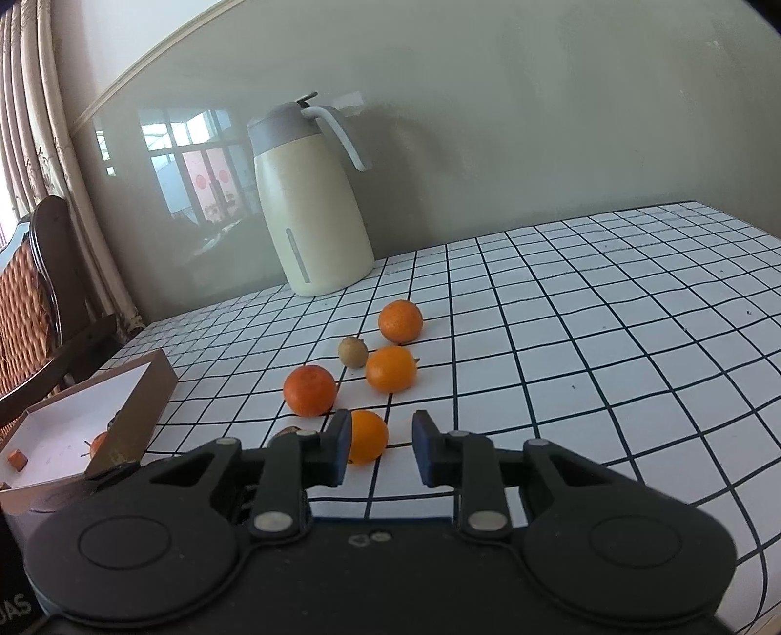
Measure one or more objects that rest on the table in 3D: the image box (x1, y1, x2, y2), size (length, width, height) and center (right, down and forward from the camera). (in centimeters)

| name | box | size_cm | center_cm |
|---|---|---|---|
| orange fruit | [349, 410, 389, 464] | [2.5, 1.9, 2.8] | [-1.1, 7.3, 20.3] |

